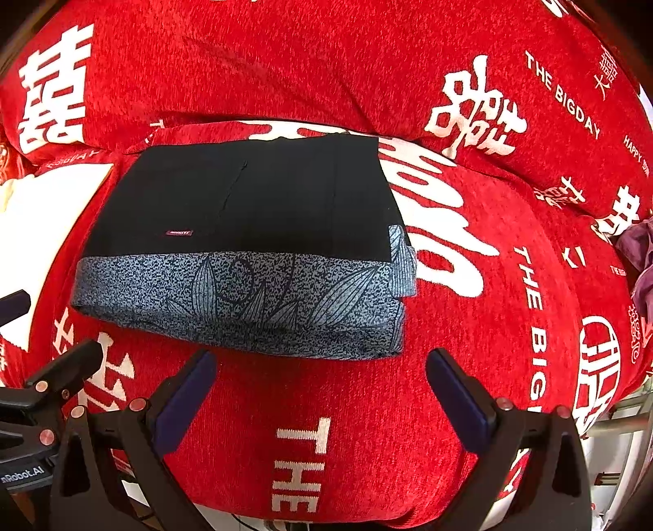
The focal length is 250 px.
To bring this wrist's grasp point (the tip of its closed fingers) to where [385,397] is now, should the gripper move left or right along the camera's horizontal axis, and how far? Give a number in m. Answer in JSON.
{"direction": "right", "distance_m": 0.050}

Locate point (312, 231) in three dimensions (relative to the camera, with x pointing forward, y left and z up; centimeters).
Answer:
(16.3, 0.5, 3.1)

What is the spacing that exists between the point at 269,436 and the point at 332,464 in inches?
2.09

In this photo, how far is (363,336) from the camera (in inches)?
6.26

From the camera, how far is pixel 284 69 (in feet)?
0.839

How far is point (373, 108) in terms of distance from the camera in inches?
12.13

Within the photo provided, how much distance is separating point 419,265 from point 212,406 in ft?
0.730

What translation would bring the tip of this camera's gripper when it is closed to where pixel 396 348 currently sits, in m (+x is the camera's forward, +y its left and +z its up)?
(0.027, -0.049, -0.010)

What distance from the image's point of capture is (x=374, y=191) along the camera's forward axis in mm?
192

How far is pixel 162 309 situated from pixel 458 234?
0.299m

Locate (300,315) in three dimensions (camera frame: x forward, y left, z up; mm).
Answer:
(141, 11, -21)

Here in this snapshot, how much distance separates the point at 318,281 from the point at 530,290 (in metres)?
0.286

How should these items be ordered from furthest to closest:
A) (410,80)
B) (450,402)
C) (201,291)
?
(410,80) → (201,291) → (450,402)

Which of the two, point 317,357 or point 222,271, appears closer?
point 222,271

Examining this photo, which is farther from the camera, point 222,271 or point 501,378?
point 501,378

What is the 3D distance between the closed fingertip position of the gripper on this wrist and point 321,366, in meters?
0.065

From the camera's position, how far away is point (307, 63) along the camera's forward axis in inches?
9.84

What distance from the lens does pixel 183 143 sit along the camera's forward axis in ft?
1.066

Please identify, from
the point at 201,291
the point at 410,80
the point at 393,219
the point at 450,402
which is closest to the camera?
the point at 450,402

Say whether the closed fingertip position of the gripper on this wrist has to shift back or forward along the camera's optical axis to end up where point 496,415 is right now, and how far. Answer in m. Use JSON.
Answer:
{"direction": "back", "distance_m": 0.071}

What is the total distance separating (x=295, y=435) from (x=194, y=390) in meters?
0.112

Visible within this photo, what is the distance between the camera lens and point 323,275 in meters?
0.146

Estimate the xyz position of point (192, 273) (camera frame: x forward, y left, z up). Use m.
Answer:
(0.138, 0.077, 0.003)

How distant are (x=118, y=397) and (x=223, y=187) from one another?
0.213 m

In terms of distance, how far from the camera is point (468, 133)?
1.005 ft

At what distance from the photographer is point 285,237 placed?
16.0cm
